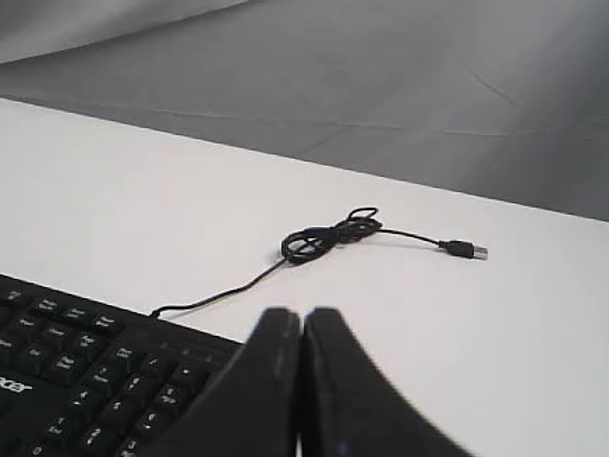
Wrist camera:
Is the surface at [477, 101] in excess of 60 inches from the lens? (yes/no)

No.

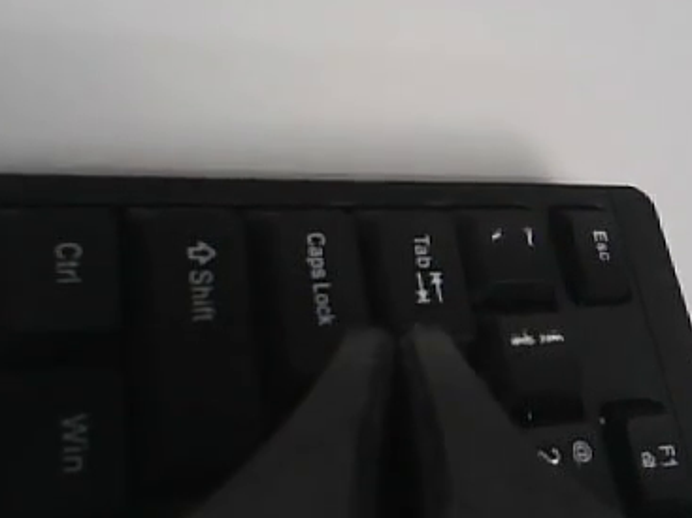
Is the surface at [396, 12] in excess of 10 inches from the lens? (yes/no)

No.

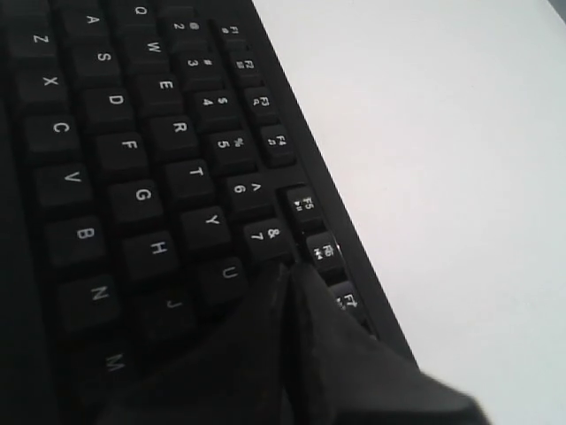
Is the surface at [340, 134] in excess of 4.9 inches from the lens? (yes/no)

Yes.

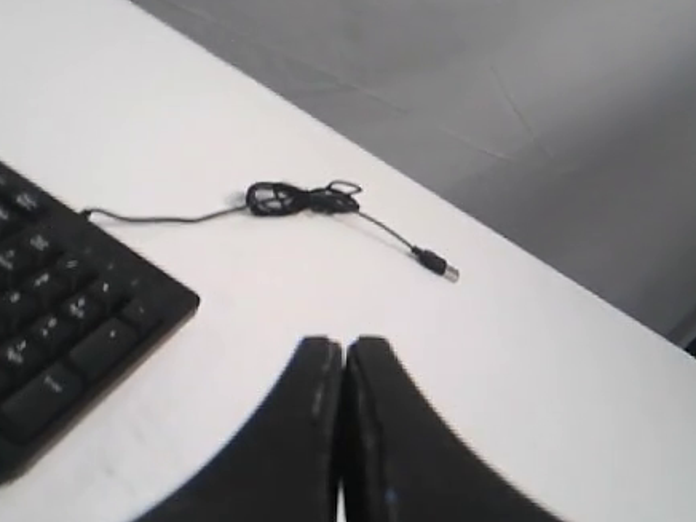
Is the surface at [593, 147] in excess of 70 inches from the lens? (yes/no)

No.

